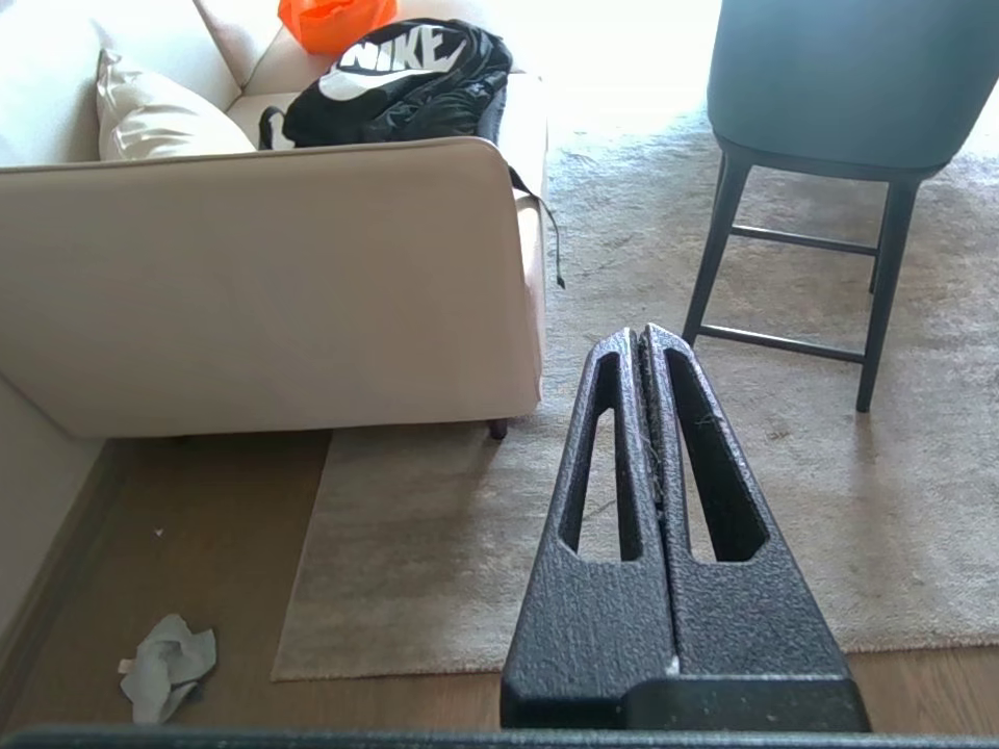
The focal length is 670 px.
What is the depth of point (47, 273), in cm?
89.4
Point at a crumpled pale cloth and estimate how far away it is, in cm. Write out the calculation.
Position in the image: (165, 665)
Edges: (139, 646), (191, 692)
Span in pixels = √((191 − 139)² + (692 − 646)²) = 69 px
Actual span ≈ 11.0 cm
Depth = focal length × actual span / span in pixels = 670 × 11.0 / 69 = 106.8 cm
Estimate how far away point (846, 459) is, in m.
1.253
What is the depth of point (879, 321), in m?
1.184
